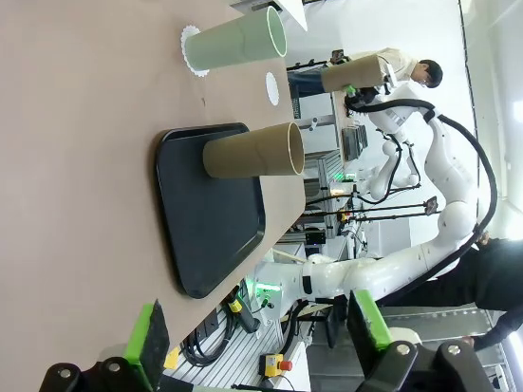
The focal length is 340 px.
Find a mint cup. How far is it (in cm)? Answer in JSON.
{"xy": [252, 37], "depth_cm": 50.0}
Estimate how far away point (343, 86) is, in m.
0.879
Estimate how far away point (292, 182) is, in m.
1.055
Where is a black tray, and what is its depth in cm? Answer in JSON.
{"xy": [213, 216], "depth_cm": 59.4}
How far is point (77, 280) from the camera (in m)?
0.318
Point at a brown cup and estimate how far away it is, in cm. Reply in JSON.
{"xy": [270, 151], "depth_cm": 51.9}
